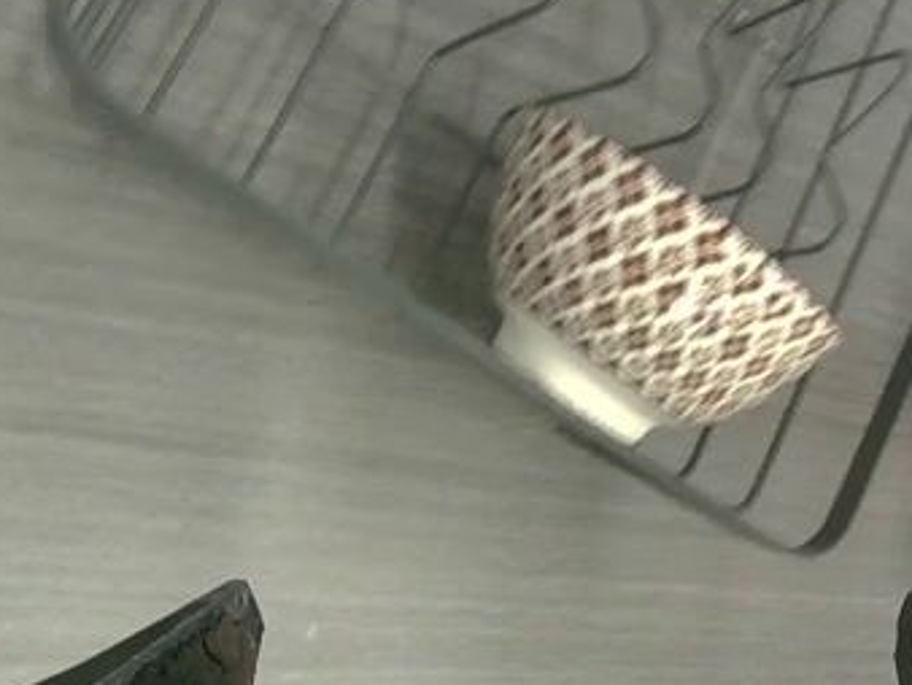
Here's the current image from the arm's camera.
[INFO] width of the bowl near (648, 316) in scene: 9.2 cm
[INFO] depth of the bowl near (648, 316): 27.5 cm
